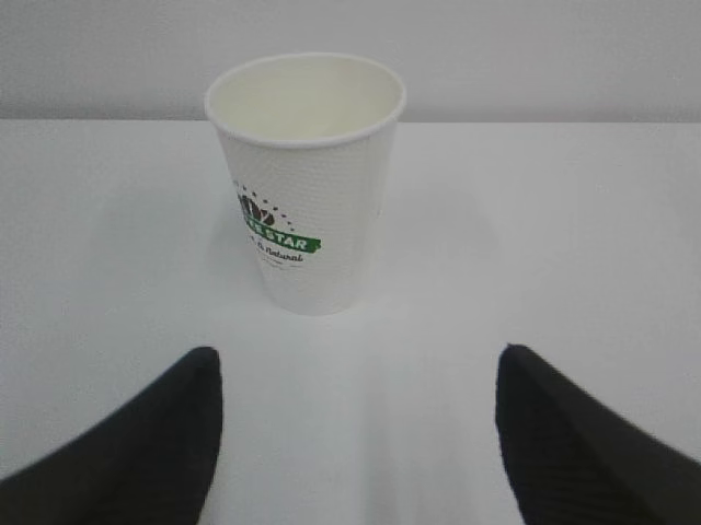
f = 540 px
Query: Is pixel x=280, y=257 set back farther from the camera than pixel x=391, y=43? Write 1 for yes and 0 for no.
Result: 0
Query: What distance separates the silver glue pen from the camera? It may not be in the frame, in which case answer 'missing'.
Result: missing
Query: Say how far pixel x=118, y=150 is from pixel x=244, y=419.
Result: ~0.264 meters
